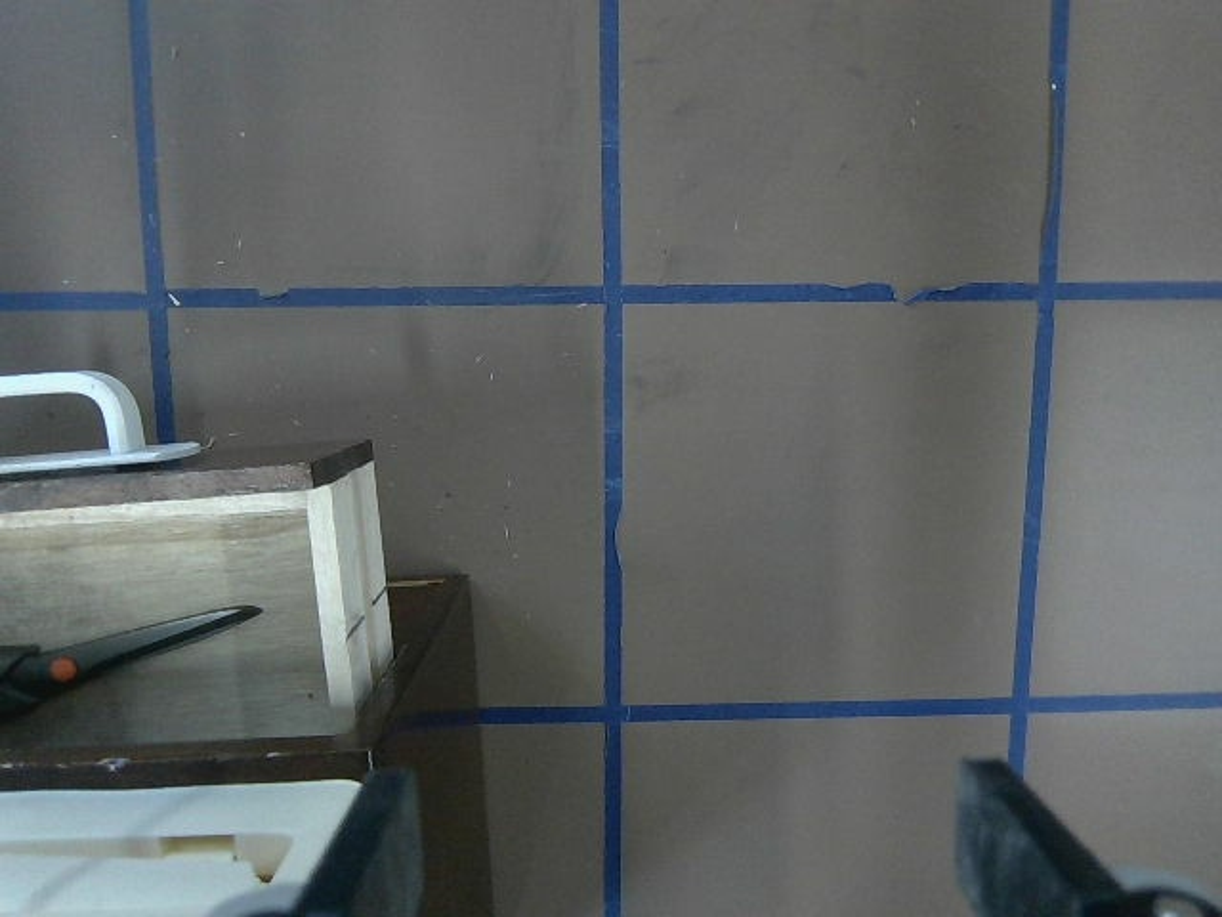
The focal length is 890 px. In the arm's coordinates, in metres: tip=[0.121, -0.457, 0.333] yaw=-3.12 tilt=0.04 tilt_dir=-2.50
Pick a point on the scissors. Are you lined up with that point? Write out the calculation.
Scissors: at (35, 677)
Spot straight below the gripper: (622, 517)
Error right in the image ≈ -0.243 m
Error up in the image ≈ -0.039 m
Image right, in the arm's axes = (cos(yaw), sin(yaw)) = (cos(-3.12), sin(-3.12)) = (-1.000, -0.022)
Image up, in the arm's axes = (-sin(yaw), cos(yaw)) = (0.022, -1.000)
Move = error right × image right + error up × image up = -0.243 × (-1.000, -0.022) + (-0.039) × (0.022, -1.000) = (0.242, 0.044) m
New position = tip + move = (0.121, -0.457) + (0.242, 0.044) = (0.363, -0.413) m
Distance to move = √(0.242² + 0.044²) = 0.246 m
Lined up (within 0.02 m)? 0.246 ≥ 0.02, so no
